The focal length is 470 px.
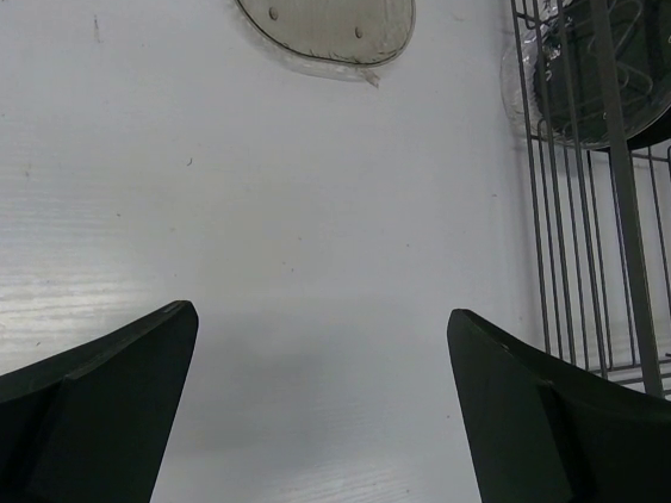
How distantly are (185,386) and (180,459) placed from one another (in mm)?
39

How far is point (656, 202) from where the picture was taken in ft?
1.54

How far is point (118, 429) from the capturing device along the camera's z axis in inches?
3.95

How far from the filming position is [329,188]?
1.039ft

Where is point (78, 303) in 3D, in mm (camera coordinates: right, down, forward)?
(-135, 27, 243)

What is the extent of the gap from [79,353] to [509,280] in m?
0.34

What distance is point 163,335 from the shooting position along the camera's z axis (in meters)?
0.13

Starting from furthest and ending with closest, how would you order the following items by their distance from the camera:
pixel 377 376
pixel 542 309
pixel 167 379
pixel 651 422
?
pixel 542 309 > pixel 377 376 > pixel 167 379 > pixel 651 422

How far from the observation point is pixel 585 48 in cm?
37.9

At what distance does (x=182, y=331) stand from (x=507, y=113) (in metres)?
0.35

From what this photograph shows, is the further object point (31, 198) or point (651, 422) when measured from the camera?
point (31, 198)

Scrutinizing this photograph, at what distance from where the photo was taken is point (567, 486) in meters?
0.07

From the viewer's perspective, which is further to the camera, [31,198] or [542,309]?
[542,309]

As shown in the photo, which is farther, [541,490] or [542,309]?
[542,309]

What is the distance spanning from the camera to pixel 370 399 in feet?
1.00

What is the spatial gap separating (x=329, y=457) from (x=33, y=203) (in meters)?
0.22

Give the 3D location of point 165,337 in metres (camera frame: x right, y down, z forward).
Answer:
(-0.046, 0.024, 0.127)

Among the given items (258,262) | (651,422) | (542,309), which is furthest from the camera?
(542,309)

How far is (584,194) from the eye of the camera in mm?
393

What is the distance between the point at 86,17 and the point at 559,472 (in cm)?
31.4

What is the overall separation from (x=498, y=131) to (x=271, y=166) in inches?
8.07

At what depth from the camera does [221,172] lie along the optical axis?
0.29 metres

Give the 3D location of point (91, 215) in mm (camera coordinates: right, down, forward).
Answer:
(-132, -20, 253)
